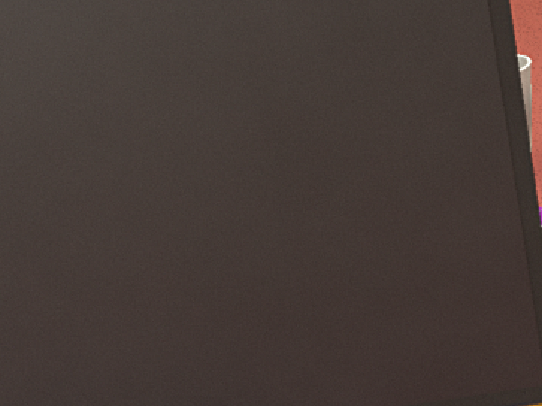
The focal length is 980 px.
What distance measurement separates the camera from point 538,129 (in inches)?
40.45

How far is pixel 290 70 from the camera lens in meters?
0.425

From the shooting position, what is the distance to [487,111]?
0.420m

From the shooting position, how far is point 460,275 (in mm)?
454

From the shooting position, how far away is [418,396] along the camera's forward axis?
48.4cm

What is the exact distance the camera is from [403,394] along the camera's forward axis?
1.591 ft

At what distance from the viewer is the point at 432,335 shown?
1.538 ft

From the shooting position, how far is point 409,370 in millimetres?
479
